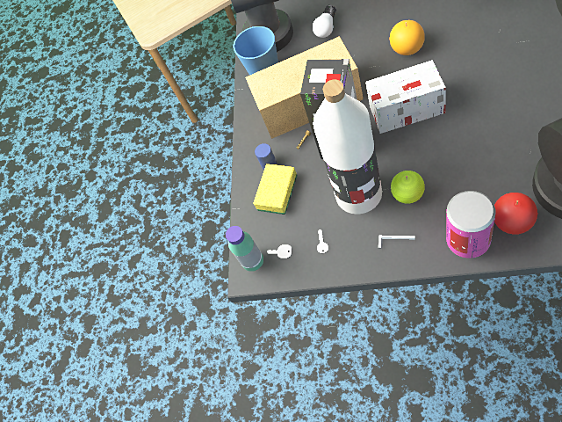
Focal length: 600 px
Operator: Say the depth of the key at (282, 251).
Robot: 1.11m
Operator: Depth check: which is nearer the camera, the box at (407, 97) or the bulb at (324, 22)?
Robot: The box
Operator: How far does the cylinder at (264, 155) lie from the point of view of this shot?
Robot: 1.16m
